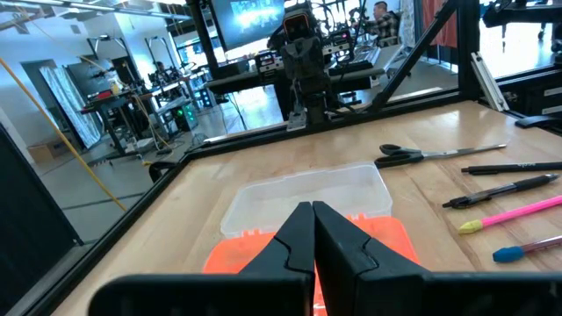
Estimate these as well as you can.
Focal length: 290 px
Suppose you skip the small black-handled scissors @ (402, 156) except when it is nearer the camera than the pink pen @ (472, 226). Do you skip the small black-handled scissors @ (402, 156)?
yes

Suppose the photo is turned upside down. Does the small black-handled scissors @ (402, 156) end up nearer the bottom than the pink pen @ (472, 226)?
yes

Nudging the dark pen @ (463, 202) so it sits nearer the image's vertical centre line means moving it which way, left or right?
left

A robot reported the pink pen @ (472, 226) as the more distant object compared with the small black-handled scissors @ (402, 156). Was that report accurate?
no

Measured horizontally, which side edge of the photo is a longer distance from the small black-handled scissors @ (402, 156): right or left?
left

